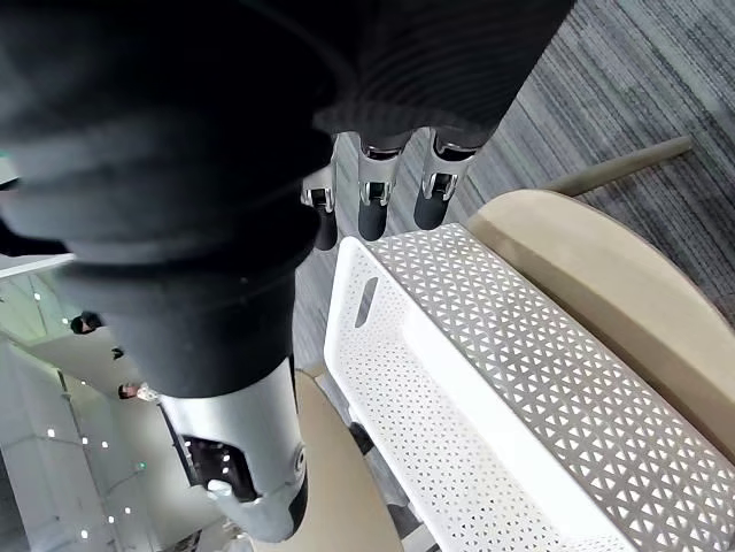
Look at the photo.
(1) Find the depth of the point at (229, 222). In m, please. Digits only.
Solution: 0.049
(2) How far apart are the point at (332, 332) and the point at (549, 444) in real space, point to point in m? Digits only.
Solution: 0.269
(3) When you look at this picture and think about how far things are from the camera, which would you say is nearer, the point at (332, 332) or the point at (471, 317)?
Solution: point at (471, 317)
(4) I want to know how far the point at (381, 396) is from the camera. In m, please. Digits only.
Solution: 0.487
(5) Estimate the distance that separates the point at (471, 317) and the point at (470, 530). In m, please. Digits only.
Solution: 0.272
(6) Is the point at (645, 205) set back farther from the camera than the point at (470, 530)?
Solution: Yes
(7) Determine whether the point at (549, 444) is located at a distance greater than 0.4 metres from the camera.
Solution: No
(8) Find the real distance, not the image one, between the point at (645, 205) and the point at (381, 396). In m, please. Digits only.
Solution: 0.535
